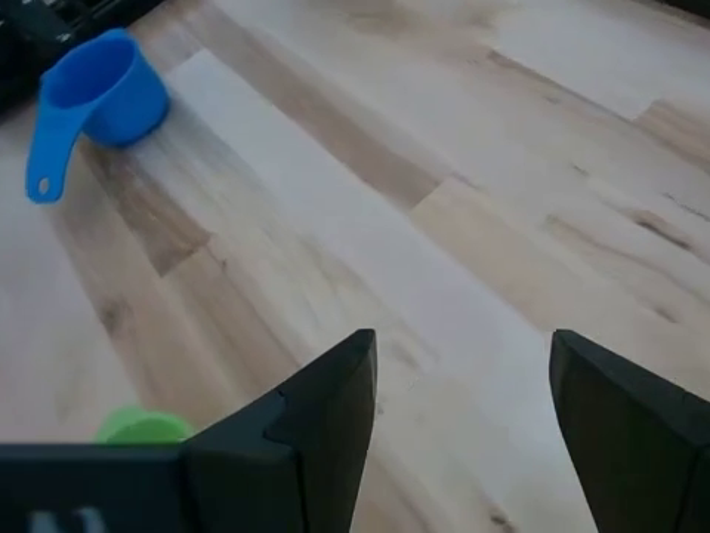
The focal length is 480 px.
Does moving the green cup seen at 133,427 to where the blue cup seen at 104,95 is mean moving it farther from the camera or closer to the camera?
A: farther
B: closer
A: farther
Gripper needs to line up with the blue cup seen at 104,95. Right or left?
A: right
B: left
B: left
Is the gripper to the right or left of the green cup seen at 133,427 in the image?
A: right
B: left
A: right
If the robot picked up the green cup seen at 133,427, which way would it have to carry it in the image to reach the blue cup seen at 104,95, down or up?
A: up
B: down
A: up
